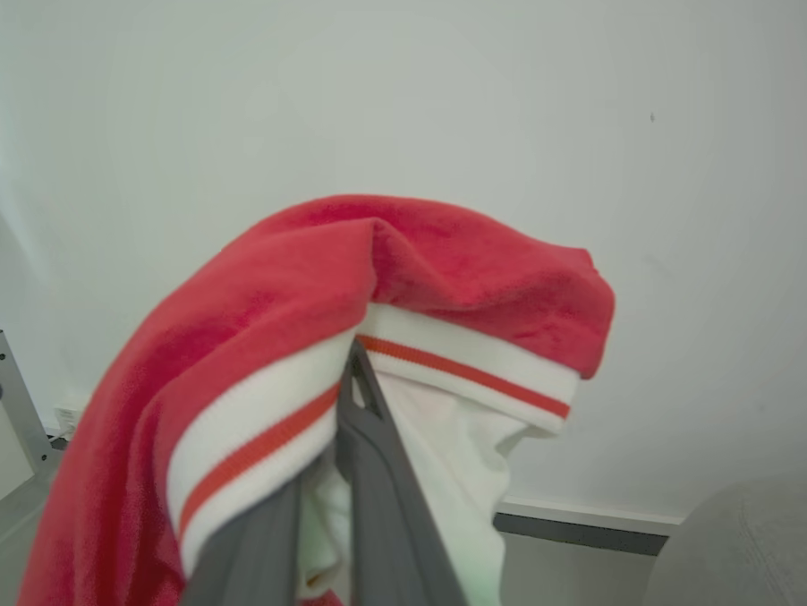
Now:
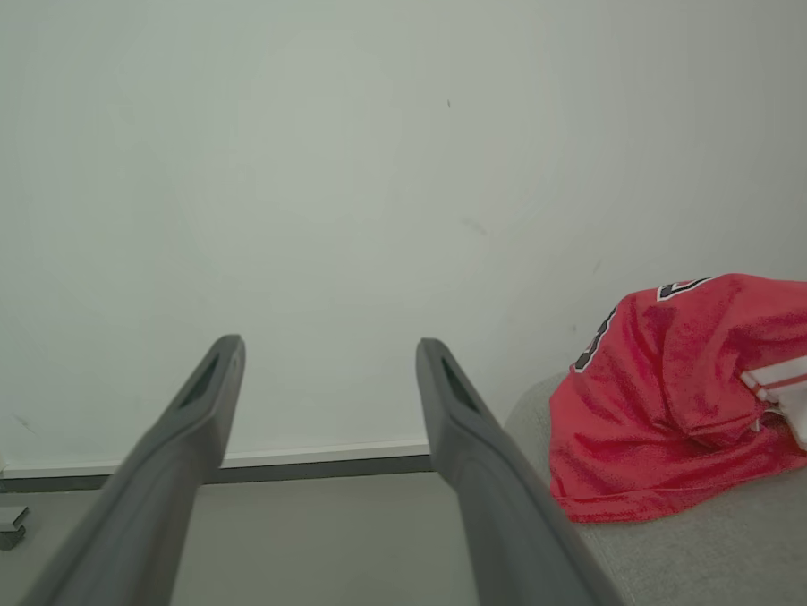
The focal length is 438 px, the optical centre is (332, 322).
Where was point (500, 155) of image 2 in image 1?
[711, 179]
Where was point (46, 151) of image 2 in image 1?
[190, 134]
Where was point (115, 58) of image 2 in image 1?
[273, 41]
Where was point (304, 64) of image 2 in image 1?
[481, 54]
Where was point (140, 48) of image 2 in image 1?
[301, 31]
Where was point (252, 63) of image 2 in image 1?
[421, 51]
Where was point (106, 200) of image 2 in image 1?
[241, 188]
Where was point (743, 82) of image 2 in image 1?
out of view
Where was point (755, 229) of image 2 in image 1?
out of view
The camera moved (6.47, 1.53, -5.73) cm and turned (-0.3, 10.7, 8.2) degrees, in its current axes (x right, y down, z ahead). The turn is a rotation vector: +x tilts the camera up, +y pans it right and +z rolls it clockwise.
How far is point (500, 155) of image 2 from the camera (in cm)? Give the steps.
Match in image 1: (711, 179)
Lens distortion: too large to triangulate
Estimated depth ≈ 55.1 cm
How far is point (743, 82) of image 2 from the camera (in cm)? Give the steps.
Match in image 1: out of view, so can't triangulate
Estimated depth ≈ 47.8 cm
